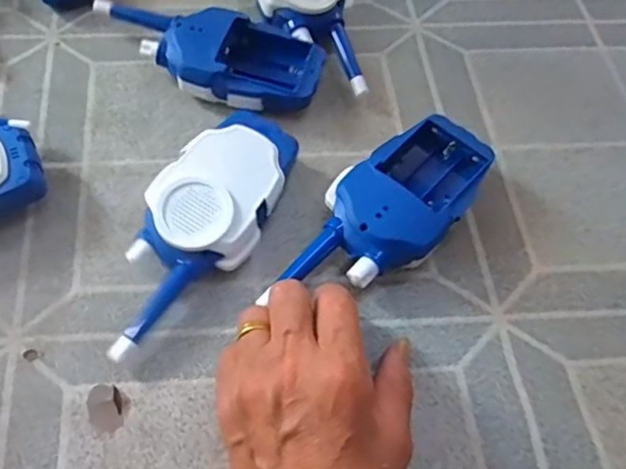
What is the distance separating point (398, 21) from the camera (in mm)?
436

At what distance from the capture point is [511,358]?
0.327 metres

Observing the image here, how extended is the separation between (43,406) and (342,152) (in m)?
0.239

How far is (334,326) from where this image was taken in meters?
0.265

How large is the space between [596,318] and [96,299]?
0.285m

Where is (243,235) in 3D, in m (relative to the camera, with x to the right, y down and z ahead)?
(-0.040, 0.001, 0.304)

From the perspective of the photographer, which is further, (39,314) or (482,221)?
(482,221)

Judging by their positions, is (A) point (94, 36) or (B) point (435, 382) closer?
(B) point (435, 382)

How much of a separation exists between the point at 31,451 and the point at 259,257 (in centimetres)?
16.2

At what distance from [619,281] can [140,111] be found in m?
0.315

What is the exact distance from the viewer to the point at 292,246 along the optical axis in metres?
0.341

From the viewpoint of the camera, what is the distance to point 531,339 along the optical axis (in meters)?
0.334

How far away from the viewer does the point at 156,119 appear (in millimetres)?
367

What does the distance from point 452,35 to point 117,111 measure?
0.255 meters

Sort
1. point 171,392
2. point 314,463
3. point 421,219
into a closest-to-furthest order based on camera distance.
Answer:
point 314,463 < point 171,392 < point 421,219

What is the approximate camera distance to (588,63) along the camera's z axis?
1.442 ft

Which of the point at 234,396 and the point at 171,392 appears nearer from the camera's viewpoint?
the point at 234,396

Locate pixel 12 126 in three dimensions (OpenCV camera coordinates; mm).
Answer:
(-183, -66, 314)

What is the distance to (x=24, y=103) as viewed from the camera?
0.352 meters

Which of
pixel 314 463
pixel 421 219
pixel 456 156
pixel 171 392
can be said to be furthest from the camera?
pixel 456 156

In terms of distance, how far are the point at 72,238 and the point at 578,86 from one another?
365mm

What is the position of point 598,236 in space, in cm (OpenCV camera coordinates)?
(17.1, 0.1, 37.5)

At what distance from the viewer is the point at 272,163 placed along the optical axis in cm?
32.5
